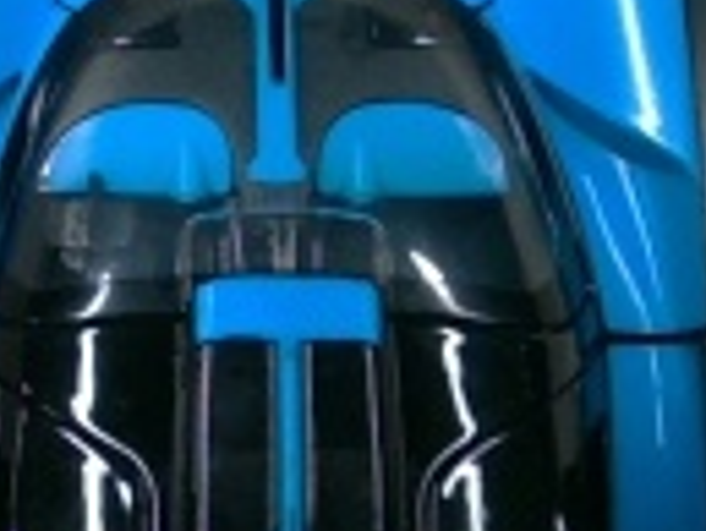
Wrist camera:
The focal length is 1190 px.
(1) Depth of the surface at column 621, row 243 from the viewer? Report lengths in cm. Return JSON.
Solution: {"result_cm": 8.9}
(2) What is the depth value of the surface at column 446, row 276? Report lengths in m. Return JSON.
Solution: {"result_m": 0.082}
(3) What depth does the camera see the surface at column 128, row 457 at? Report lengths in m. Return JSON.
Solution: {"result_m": 0.077}
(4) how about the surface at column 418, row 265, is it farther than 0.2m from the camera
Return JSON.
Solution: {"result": false}
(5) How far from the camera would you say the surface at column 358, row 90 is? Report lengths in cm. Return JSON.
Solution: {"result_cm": 8.4}
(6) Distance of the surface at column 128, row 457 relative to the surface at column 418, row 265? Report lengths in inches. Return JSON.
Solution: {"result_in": 0.9}
